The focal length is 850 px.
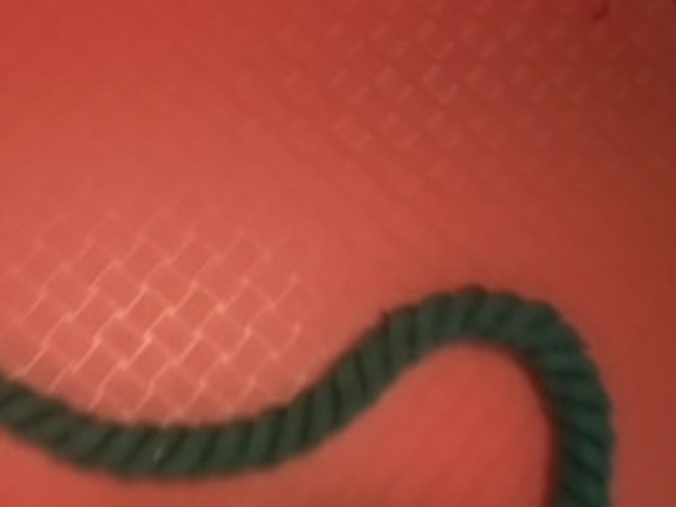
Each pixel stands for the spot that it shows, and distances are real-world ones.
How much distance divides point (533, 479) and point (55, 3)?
0.509 ft

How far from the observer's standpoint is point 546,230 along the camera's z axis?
21.4 centimetres

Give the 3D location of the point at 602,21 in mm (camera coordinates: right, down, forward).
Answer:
(64, -56, 227)

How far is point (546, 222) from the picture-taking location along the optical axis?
0.703 feet

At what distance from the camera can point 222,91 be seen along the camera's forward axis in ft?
0.658

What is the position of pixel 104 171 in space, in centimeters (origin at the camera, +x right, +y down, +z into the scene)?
(-5.2, -1.9, 19.1)

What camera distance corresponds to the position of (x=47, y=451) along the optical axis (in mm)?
176

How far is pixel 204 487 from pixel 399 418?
0.156 ft

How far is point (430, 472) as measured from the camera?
0.196m

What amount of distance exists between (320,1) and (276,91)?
0.079 ft

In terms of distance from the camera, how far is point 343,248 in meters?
0.201

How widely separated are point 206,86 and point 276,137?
0.020 meters

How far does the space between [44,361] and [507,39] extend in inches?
5.25

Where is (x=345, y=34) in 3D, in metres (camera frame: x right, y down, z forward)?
(0.002, -0.051, 0.210)

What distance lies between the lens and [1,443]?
174 millimetres

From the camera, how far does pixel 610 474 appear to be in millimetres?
197

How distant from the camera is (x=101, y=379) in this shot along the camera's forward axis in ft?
0.597

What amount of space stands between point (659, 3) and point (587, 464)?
0.116 m
